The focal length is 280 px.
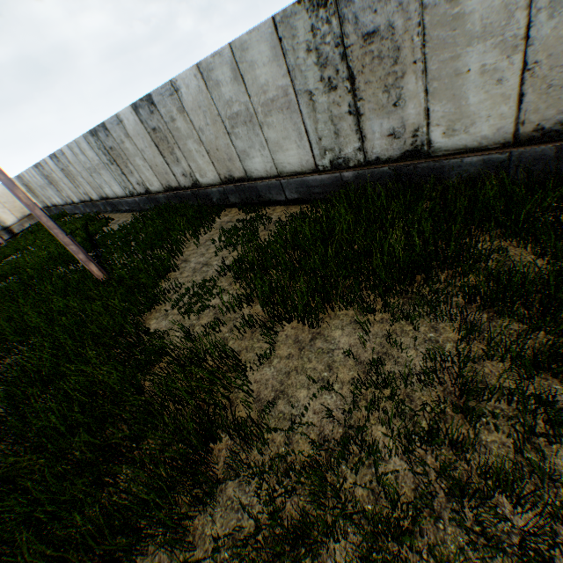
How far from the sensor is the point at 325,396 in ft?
11.2

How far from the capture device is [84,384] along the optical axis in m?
4.72

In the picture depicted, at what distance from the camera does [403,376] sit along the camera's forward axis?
120 inches

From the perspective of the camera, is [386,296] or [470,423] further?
[386,296]

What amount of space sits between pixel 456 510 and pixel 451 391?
3.76ft

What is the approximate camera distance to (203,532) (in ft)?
9.26

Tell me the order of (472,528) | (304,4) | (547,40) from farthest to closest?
(304,4) > (547,40) > (472,528)

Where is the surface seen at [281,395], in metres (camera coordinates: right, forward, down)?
(-0.01, 3.65, 1.48)

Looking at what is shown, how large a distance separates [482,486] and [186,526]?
2.76 metres

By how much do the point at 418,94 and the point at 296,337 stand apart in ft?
14.7

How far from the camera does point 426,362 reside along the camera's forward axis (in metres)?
3.01

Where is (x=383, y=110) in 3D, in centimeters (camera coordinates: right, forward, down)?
(187, 514, -312)

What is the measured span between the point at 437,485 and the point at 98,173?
55.6ft

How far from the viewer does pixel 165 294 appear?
6.73 m

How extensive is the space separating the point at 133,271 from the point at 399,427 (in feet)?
23.8

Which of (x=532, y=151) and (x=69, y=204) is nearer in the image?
(x=532, y=151)

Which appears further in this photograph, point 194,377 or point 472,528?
point 194,377

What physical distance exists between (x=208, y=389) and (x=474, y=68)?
6005mm

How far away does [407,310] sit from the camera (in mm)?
3930

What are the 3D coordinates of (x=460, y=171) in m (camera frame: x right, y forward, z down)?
(3.24, 5.09, -1.98)

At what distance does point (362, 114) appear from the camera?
538 cm

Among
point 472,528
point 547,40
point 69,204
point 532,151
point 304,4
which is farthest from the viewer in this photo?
point 69,204

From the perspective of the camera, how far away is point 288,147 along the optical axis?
6793mm
